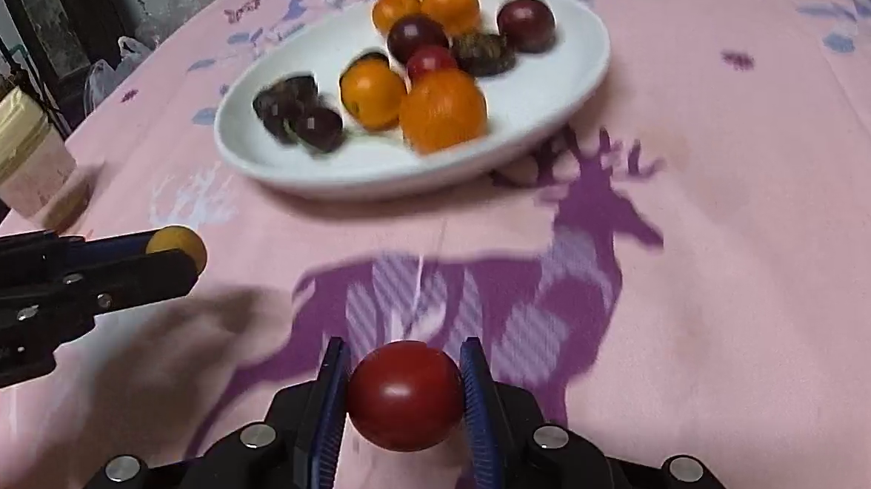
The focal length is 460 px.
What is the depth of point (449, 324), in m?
0.176
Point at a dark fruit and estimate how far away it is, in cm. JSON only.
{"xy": [524, 21], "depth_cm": 26.3}
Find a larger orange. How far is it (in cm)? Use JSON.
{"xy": [449, 4], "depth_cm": 30.6}
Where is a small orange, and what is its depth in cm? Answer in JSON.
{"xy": [441, 114], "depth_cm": 20.8}
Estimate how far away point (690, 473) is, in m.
0.062
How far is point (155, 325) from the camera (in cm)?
22.0
